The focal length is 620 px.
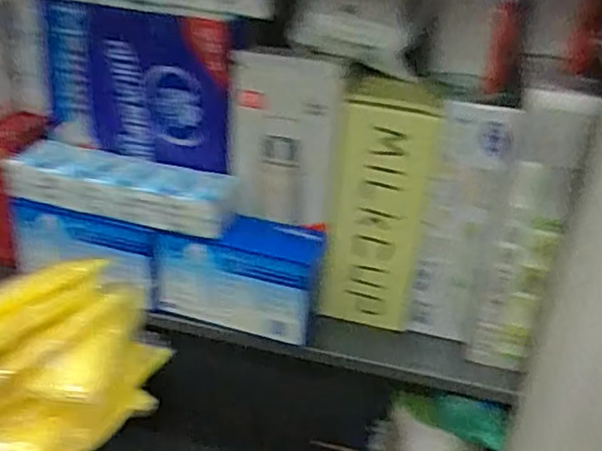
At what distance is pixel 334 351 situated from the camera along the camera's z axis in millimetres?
698

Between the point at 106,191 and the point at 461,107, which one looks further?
the point at 106,191

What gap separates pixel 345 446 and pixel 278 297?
42.1 centimetres

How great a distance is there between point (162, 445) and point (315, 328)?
16.51 inches

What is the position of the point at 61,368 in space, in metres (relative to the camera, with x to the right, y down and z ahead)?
(-0.103, 0.062, 0.269)

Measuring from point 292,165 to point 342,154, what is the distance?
0.059 m

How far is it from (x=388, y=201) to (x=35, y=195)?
396mm

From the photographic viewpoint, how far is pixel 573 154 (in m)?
0.563

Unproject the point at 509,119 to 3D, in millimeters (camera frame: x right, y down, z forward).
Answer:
(196, -100, 586)

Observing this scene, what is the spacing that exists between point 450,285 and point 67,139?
1.594 feet

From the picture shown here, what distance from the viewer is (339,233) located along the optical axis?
70.2cm

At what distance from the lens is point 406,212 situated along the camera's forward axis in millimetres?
671

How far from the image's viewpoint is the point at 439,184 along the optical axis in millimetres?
647

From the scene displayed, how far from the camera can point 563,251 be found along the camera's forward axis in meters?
0.615

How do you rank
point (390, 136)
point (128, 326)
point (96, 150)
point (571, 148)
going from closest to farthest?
point (128, 326)
point (571, 148)
point (390, 136)
point (96, 150)

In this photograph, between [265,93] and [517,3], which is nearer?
[517,3]

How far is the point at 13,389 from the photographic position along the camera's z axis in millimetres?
263

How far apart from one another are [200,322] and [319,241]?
0.171 meters

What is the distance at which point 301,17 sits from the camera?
61.9 centimetres

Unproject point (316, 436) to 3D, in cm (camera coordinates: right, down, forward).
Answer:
(2.5, 34.0, 100.3)

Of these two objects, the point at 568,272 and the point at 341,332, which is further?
the point at 341,332

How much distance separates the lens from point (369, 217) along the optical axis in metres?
0.684

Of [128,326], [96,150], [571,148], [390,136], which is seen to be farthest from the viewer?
[96,150]
